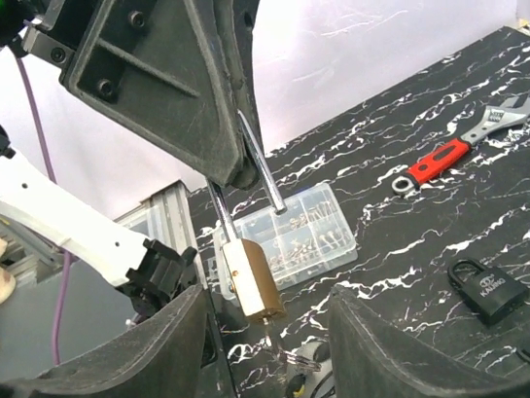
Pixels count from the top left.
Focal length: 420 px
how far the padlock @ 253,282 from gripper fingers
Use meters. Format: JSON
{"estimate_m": 0.016}

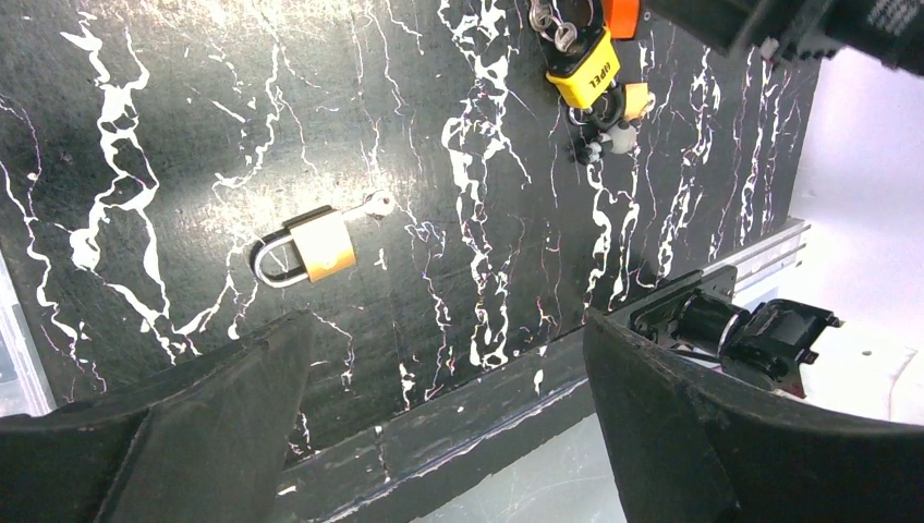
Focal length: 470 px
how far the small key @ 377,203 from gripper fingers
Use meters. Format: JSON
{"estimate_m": 0.171}

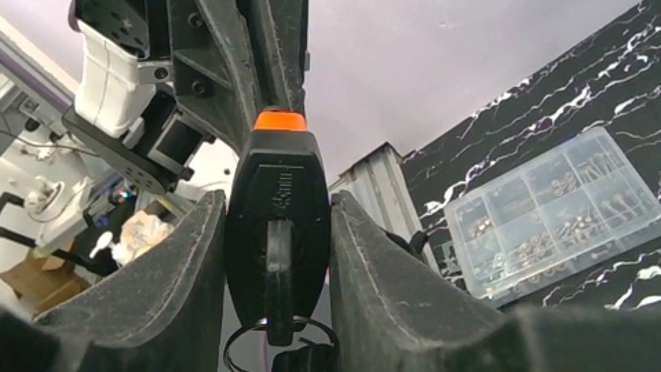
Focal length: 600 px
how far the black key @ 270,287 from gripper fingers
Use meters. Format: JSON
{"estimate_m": 0.030}

